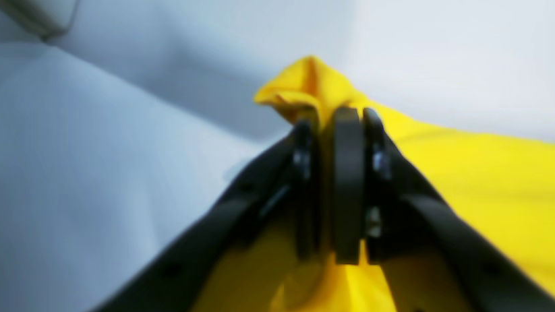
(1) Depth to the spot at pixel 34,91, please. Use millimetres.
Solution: 245 millimetres
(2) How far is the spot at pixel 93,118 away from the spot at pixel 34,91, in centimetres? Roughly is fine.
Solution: 4 centimetres
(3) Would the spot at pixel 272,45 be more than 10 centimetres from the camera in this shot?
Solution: yes
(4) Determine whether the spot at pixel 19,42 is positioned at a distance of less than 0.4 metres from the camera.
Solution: yes
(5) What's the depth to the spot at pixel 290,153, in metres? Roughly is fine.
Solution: 0.10 metres
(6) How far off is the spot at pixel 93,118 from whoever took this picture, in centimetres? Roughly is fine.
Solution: 23 centimetres
